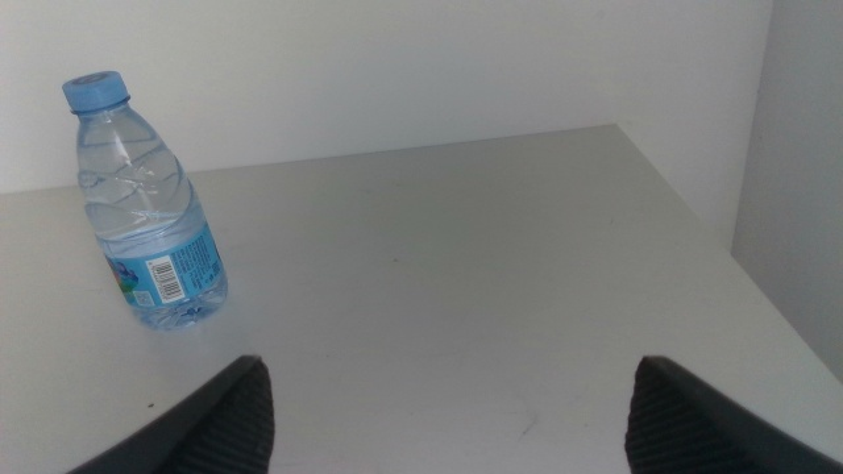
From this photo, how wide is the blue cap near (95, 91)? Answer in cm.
about 3.0 centimeters
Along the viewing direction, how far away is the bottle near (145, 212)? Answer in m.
about 0.358 meters
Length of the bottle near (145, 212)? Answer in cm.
about 16.5 centimeters
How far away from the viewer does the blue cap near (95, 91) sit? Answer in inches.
about 13.0 inches
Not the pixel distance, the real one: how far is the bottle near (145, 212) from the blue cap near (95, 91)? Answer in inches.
about 2.9 inches
